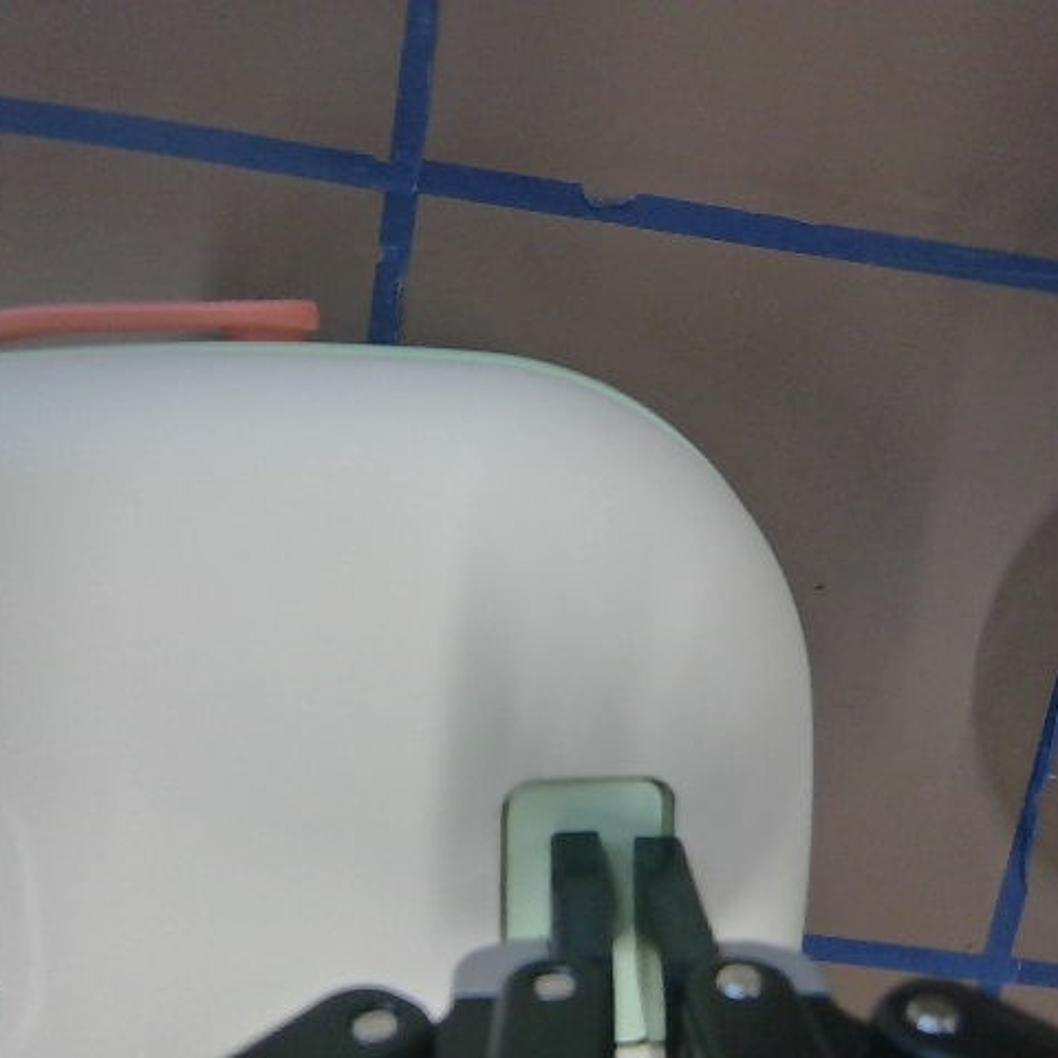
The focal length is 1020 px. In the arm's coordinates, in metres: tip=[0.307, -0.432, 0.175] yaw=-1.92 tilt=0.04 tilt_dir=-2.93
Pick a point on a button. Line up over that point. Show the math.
Button: pixel (536, 823)
Going straight down, the gripper lands at: (561, 636)
Gap right in the image ≈ -0.012 m
Gap up in the image ≈ 0.013 m (measured parallel to the ground, though from here the point appears below the landing spot)
Image right, in the arm's axes = (cos(yaw), sin(yaw)) = (cos(-1.92), sin(-1.92)) = (-0.342, -0.940)
Image up, in the arm's axes = (-sin(yaw), cos(yaw)) = (0.940, -0.342)
Move = gap right * image right + gap up * image up = -0.012 * (-0.342, -0.940) + 0.013 * (0.940, -0.342) = (0.016, 0.007) m
New position = tip + move = (0.307, -0.432) + (0.016, 0.007) = (0.323, -0.425) m
Length of the move = sqrt(0.016^2 + 0.007^2) = 0.017 m
Already lined up (within 0.02 m)? 0.017 < 0.02, so yes
